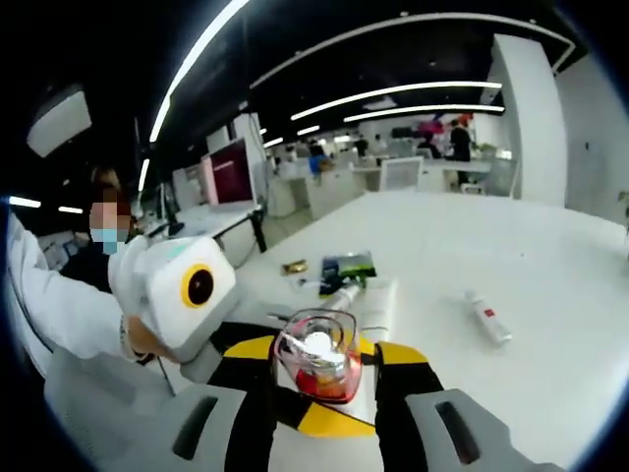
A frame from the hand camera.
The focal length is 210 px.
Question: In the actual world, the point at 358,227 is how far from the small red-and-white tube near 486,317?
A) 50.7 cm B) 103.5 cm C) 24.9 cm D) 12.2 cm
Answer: A

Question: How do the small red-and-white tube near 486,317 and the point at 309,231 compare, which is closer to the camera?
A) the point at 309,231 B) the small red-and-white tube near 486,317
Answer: B

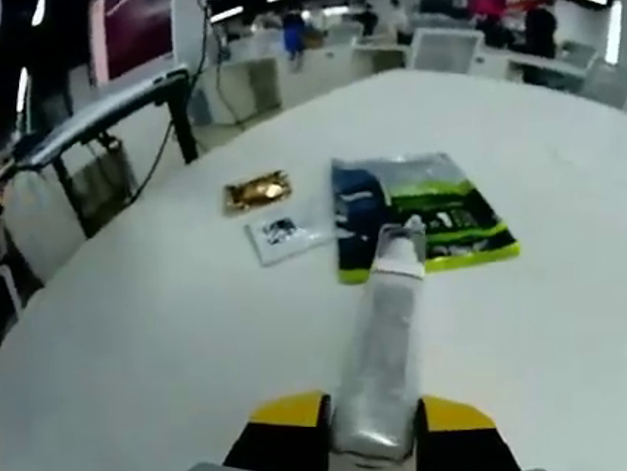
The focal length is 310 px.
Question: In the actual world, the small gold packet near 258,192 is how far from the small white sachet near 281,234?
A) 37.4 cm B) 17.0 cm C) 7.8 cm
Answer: C

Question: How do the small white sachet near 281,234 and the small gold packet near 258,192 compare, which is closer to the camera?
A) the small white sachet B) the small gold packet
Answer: A

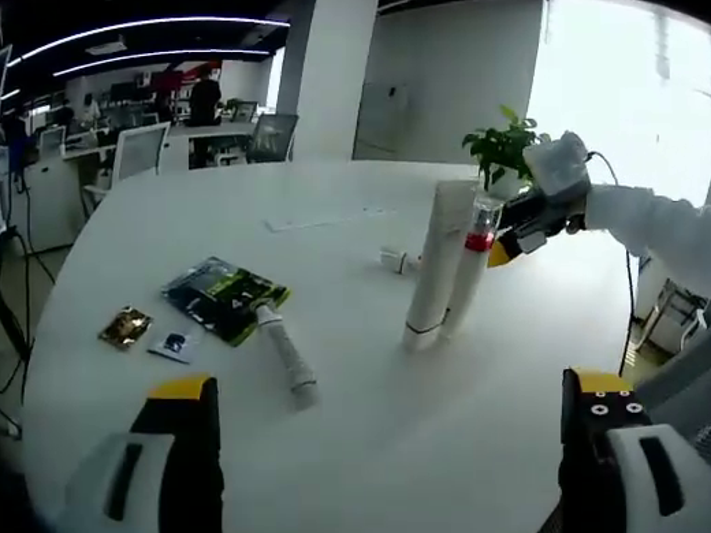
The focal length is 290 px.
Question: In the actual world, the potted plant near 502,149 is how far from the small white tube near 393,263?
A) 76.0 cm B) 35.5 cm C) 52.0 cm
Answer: A

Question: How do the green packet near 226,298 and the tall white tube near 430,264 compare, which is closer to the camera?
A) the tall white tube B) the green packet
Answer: A

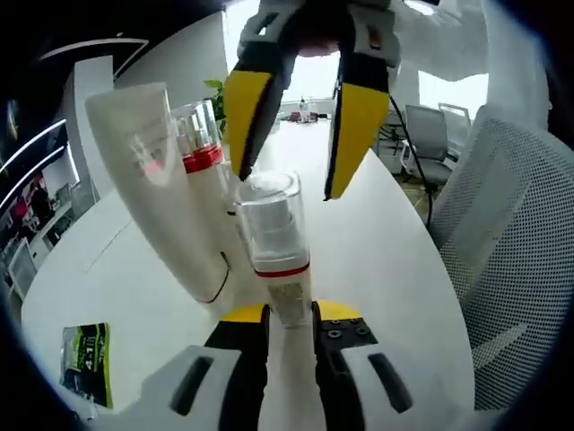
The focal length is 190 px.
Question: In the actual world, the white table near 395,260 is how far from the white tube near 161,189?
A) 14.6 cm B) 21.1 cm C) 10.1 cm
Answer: B

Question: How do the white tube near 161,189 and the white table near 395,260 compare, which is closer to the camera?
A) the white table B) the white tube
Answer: B

